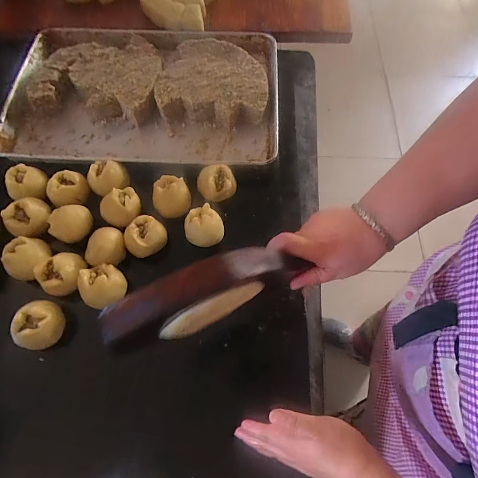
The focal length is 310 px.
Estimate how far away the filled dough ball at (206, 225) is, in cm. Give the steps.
Edges: (206, 202), (206, 247)
Real size ≈ 8.4 cm
Size in pixels = 247 - 202 = 45 px
Depth = focal length × real size / size in pixels = 310 × 8.4 / 45 = 57.9 cm
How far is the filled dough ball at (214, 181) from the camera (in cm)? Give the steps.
Edges: (196, 183), (236, 183)
Real size ≈ 8.1 cm
Size in pixels = 236 - 196 = 40 px
Depth = focal length × real size / size in pixels = 310 × 8.1 / 40 = 62.8 cm
